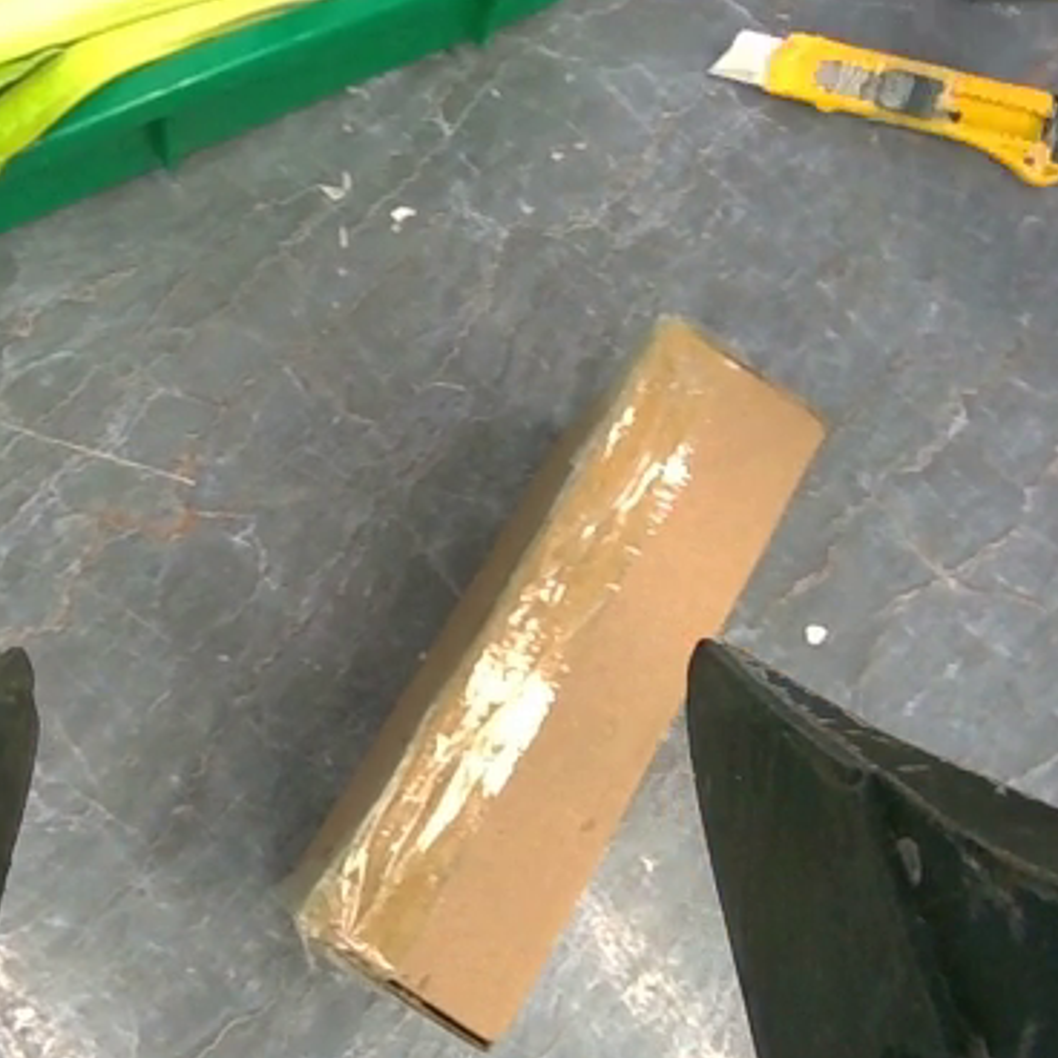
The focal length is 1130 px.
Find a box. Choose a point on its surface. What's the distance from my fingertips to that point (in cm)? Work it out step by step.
Where the fingertips would meet: pixel (356, 682), depth ≈ 14.9 cm
Box: pixel (564, 671), depth ≈ 26.7 cm
Ahead = object depth − fingertip depth = 26.7 − 14.9 = 11.8 cm
Right of the fingertips ≈ 4.7 cm
Down from the fingertips ≈ 1.3 cm
Total distance = √(ahead² + right² + down²) = √(11.8² + 4.7² + 1.3²) = 12.8 cm
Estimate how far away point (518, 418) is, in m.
0.385
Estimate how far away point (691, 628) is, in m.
0.276
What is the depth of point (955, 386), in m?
0.414
